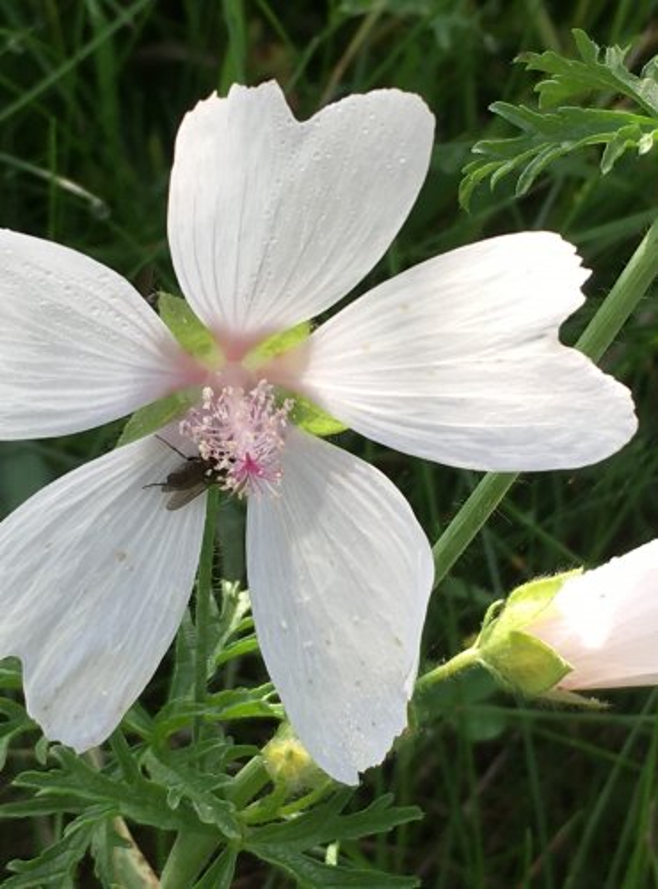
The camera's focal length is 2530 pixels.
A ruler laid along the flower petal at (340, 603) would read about 3cm.
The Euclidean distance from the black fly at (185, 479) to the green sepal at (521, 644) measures 3cm.
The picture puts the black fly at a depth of 20cm.
